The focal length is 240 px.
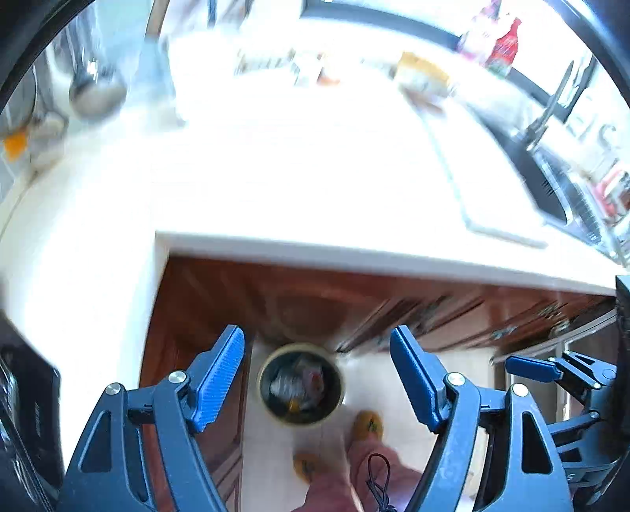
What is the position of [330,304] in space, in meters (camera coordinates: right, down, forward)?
(0.026, 0.058, 0.380)

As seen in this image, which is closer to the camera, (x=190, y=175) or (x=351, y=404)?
(x=190, y=175)

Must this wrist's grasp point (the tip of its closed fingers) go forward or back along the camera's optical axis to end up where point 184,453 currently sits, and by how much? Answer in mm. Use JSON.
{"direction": "back", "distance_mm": 88}

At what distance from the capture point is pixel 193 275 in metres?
0.282

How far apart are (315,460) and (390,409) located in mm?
349

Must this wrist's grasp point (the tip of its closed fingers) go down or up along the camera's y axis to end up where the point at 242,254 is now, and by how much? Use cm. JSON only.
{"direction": "up", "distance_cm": 4.7}

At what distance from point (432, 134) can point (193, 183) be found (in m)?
0.348

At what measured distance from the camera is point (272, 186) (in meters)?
0.233

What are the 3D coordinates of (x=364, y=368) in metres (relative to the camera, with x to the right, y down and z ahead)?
(0.195, 0.385, 0.859)

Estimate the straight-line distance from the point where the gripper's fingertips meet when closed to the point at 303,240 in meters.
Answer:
0.097

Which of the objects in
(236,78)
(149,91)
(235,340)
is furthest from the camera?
(236,78)

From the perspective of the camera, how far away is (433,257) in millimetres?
215

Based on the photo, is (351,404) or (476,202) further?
(351,404)

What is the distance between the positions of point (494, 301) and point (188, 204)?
481 millimetres

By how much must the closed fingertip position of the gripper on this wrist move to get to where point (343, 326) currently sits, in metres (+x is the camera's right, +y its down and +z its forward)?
(0.064, 0.091, 0.376)

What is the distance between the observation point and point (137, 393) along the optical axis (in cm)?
6.3

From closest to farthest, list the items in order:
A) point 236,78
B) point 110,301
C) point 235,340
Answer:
point 235,340 < point 110,301 < point 236,78

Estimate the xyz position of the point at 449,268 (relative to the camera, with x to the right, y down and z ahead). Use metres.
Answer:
(0.144, 0.001, 0.229)

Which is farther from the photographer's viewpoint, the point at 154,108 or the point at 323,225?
the point at 154,108

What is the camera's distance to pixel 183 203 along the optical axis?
218 millimetres

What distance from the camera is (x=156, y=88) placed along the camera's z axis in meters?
0.221

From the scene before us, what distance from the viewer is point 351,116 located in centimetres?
31.6

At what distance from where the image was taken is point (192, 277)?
285 millimetres

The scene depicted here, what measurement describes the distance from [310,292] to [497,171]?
36.0cm

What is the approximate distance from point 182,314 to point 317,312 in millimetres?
236

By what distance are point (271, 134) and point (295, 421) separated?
26.89 inches

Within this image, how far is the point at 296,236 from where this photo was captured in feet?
0.683
